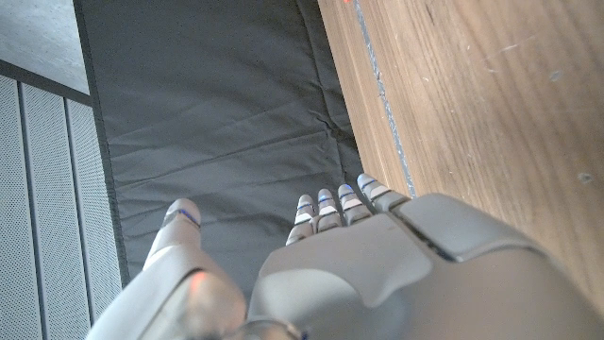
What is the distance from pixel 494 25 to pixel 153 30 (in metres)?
0.953

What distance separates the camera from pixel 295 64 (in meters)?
0.634

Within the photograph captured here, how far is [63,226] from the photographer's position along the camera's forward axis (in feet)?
4.117

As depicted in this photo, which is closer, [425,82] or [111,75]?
[425,82]

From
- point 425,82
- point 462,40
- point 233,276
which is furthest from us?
point 233,276

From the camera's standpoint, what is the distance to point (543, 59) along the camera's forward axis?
0.099 meters

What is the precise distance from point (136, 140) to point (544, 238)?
0.945m

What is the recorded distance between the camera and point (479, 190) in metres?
0.159

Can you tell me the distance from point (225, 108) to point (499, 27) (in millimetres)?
667

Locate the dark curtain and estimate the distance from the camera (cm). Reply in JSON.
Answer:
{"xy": [217, 112], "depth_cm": 67.8}

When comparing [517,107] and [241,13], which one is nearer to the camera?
[517,107]

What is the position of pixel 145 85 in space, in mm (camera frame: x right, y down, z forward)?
(-529, -289, 733)

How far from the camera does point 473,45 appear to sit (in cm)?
13.4

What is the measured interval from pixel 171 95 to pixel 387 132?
71.5cm

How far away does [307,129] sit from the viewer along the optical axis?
62.3 cm

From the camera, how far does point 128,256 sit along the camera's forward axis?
73.1 centimetres

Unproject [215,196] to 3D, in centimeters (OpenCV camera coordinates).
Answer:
(-26.3, 6.3, 67.4)

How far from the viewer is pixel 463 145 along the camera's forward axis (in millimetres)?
164
